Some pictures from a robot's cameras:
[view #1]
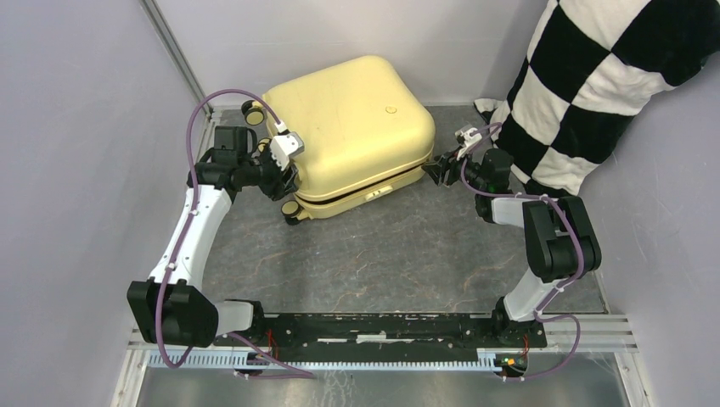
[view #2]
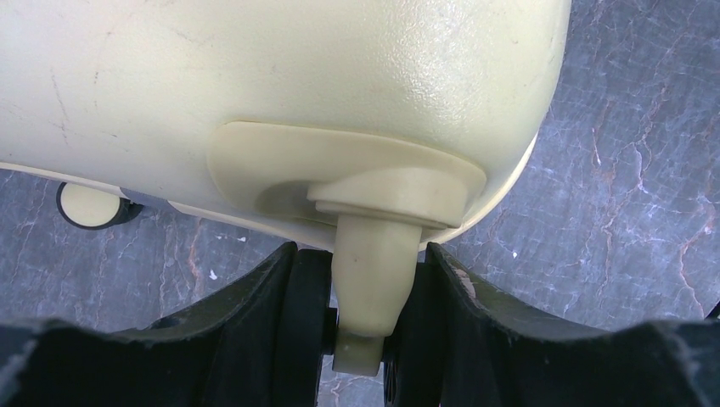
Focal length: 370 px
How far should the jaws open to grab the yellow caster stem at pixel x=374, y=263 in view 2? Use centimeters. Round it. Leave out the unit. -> 2
